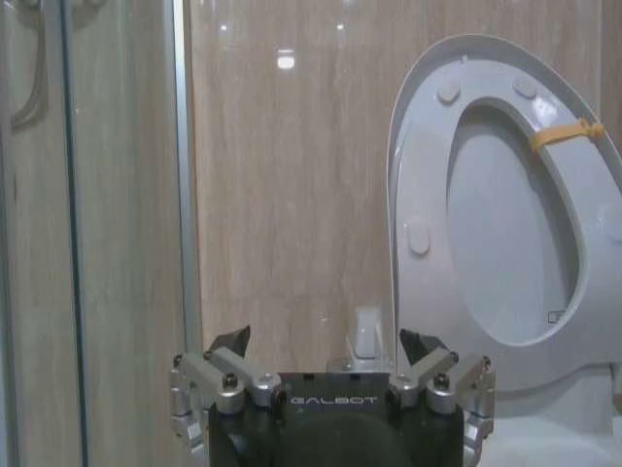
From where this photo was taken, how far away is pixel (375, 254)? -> Looks like 808 mm.
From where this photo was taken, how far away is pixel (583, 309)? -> Looks like 450 mm.
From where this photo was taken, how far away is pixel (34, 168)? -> Looks like 776 mm.
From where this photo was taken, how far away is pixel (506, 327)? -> Looks like 527 mm.
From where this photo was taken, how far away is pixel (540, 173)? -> Looks like 542 mm.
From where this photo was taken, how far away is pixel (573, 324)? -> Looks like 447 mm.
